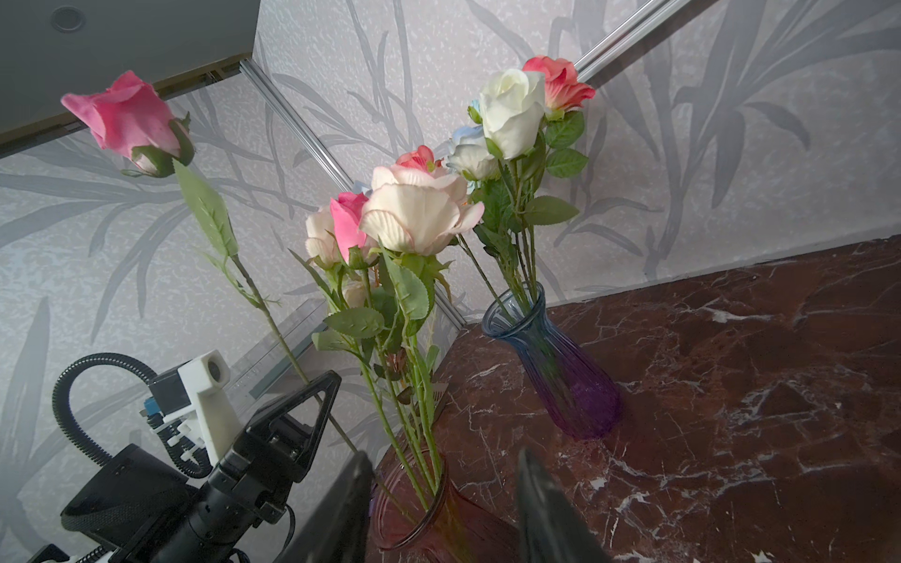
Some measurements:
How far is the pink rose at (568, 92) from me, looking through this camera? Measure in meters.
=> 0.366
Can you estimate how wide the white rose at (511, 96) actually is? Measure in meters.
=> 0.048
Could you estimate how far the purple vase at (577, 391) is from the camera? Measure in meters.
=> 0.445
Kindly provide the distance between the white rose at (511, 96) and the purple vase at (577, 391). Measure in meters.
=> 0.375
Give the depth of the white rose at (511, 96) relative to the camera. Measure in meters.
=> 0.223
